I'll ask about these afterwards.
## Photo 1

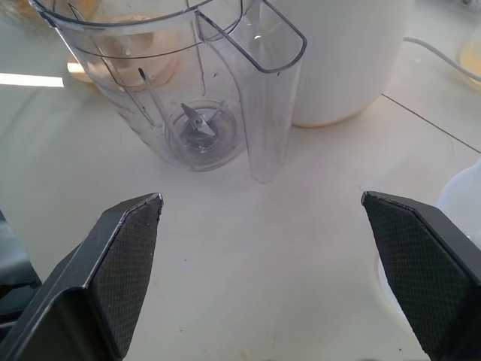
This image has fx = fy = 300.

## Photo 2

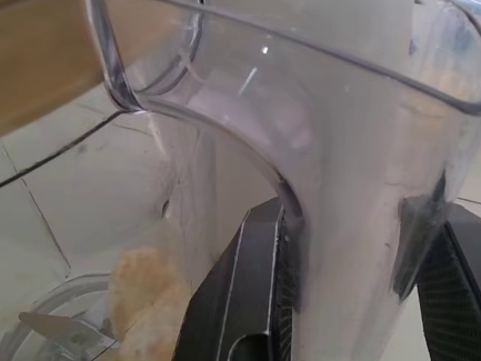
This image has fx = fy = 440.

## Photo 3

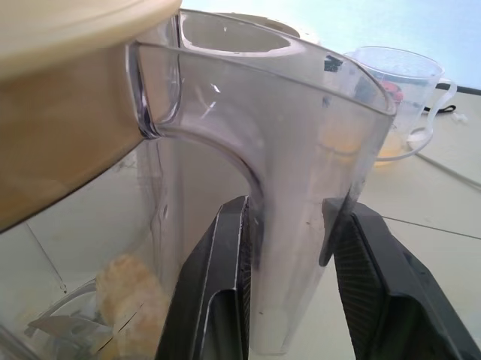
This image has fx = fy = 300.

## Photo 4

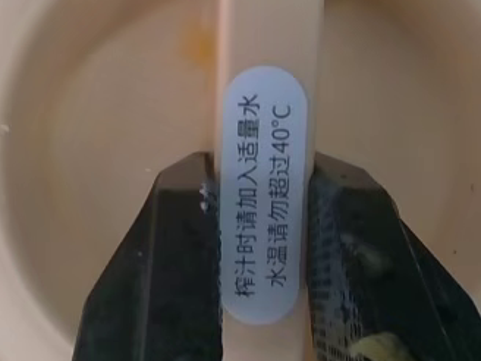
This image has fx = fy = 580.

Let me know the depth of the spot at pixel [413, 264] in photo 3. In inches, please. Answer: Close to 2.6 inches.
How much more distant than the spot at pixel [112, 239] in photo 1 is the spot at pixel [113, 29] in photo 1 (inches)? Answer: Looks like 2.1 inches.
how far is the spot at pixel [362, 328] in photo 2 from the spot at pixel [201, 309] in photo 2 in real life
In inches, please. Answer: It comes to 1.6 inches.
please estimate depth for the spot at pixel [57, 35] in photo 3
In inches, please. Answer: Maybe 3.3 inches.
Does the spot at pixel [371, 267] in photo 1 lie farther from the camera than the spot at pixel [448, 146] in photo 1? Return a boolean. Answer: false
